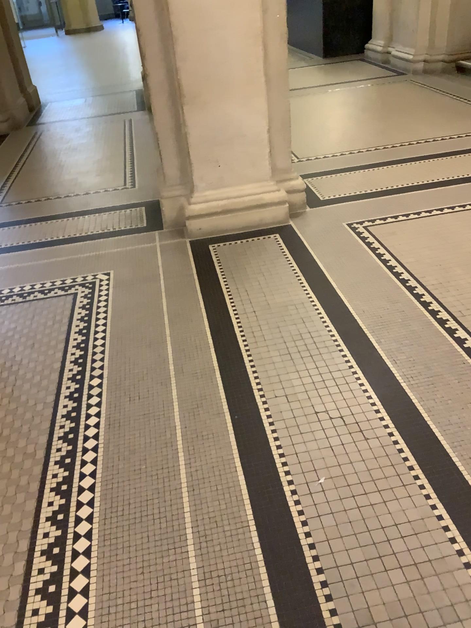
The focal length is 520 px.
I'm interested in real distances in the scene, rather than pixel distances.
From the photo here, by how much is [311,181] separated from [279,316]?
1.90 m

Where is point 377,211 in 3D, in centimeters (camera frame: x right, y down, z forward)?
(99, -67, 363)

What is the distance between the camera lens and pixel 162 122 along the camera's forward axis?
3.47 meters

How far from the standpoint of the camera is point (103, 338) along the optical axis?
264cm

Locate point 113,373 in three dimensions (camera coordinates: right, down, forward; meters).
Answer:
(-0.56, 0.30, 2.40)

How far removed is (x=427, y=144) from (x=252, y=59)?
224 centimetres

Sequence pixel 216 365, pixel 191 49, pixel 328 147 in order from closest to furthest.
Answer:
pixel 216 365, pixel 191 49, pixel 328 147

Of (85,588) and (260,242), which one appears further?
(260,242)

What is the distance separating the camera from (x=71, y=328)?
9.00ft

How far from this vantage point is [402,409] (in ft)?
6.63

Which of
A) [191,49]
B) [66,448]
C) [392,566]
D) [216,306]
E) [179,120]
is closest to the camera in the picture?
[392,566]

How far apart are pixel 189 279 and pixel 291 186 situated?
111 cm

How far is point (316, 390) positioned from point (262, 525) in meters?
0.67

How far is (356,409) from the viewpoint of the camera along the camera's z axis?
6.72 feet

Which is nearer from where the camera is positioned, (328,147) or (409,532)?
(409,532)

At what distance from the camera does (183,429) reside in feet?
6.76

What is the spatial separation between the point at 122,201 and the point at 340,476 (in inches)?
123

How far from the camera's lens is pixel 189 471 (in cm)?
188

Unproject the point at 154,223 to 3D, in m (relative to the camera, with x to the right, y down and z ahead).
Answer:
(-0.58, -0.61, 3.80)

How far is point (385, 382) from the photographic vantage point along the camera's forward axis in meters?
2.16

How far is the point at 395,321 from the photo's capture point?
8.22ft

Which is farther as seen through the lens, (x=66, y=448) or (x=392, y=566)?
(x=66, y=448)

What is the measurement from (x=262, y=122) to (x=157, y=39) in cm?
81
